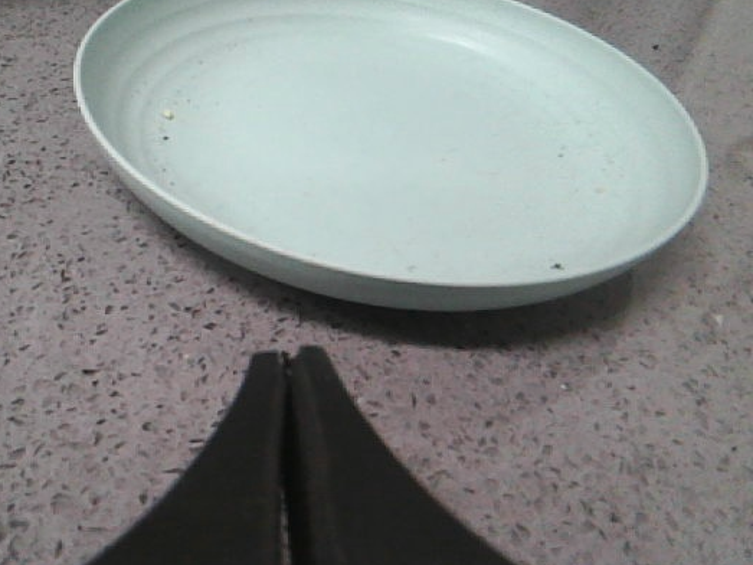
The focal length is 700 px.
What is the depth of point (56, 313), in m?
0.177
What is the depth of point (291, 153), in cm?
24.0
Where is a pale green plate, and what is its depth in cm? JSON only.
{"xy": [392, 127], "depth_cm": 25.9}
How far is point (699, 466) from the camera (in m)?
0.162
